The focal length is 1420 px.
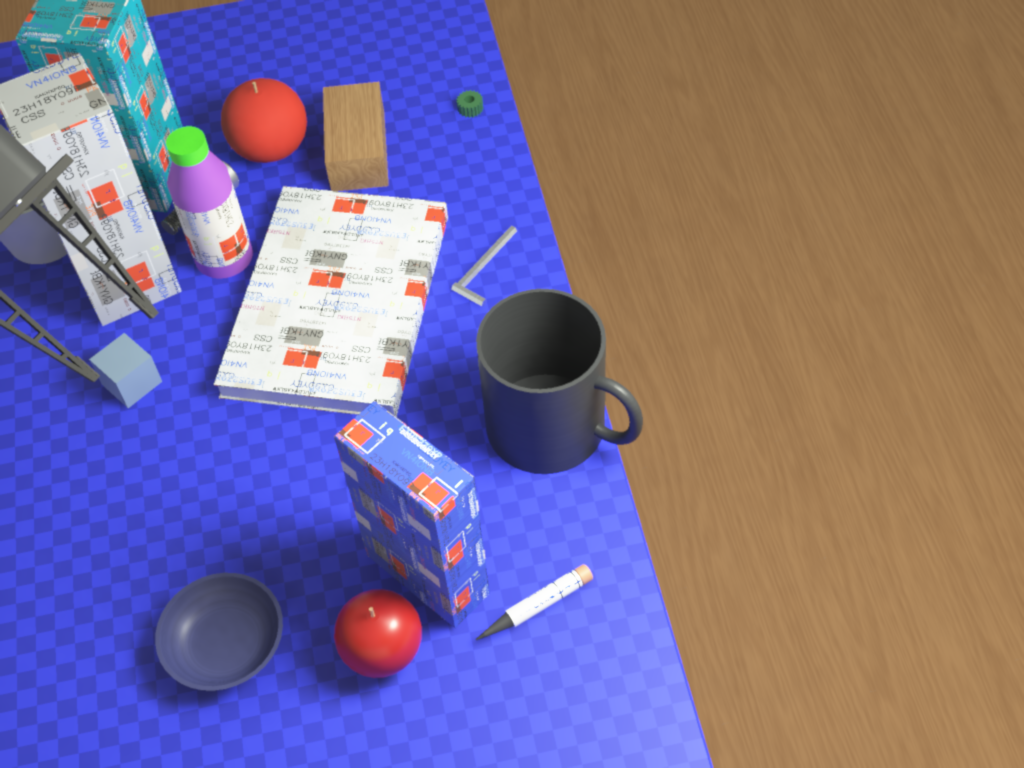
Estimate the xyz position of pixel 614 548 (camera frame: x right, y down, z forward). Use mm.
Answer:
(74, 119, 1032)

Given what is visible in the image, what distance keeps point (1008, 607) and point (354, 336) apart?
3.549ft

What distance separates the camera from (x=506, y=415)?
101.9 cm

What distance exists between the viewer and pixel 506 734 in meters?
0.956

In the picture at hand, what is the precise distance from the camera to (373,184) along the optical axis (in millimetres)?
1241

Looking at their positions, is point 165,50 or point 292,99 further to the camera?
point 165,50

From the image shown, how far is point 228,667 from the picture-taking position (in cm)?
98.9

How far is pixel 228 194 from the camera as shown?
3.716ft

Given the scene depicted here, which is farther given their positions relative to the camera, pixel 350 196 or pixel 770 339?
pixel 770 339

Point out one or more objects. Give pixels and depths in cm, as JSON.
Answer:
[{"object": "hex key", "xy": [479, 266], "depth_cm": 118.0}, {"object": "bottle", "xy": [207, 205], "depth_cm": 112.2}]

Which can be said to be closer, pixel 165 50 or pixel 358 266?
pixel 358 266

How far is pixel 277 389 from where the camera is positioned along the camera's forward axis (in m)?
1.103

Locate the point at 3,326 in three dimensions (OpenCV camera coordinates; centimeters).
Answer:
(-28.2, -3.2, 78.7)

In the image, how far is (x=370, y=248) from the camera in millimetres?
1180

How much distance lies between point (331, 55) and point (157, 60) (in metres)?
0.209

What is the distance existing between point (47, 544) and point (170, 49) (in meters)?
0.534

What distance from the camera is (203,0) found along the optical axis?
8.436 ft

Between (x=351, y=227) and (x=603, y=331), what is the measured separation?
0.289m
